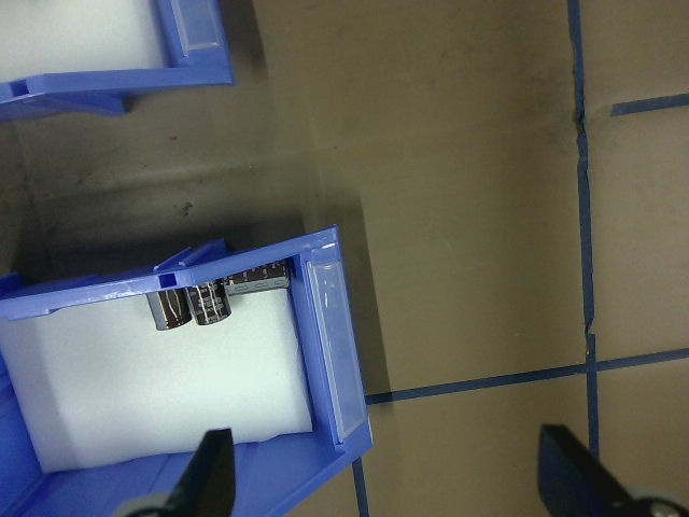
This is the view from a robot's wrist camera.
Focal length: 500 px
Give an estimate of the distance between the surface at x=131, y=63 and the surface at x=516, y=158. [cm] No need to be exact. 33
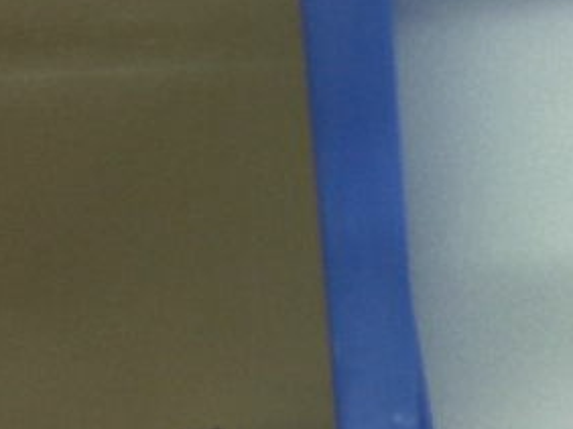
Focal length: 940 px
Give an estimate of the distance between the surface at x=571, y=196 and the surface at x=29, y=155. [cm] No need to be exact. 14
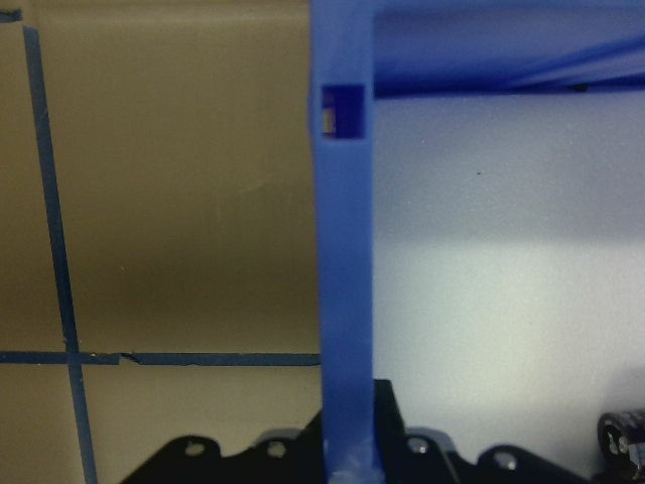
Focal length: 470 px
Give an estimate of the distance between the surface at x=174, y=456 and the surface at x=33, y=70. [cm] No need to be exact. 30
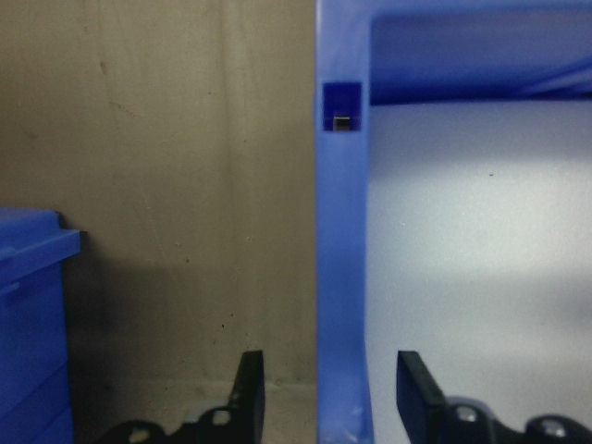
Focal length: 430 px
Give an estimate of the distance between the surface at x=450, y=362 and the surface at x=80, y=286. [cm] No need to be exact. 22
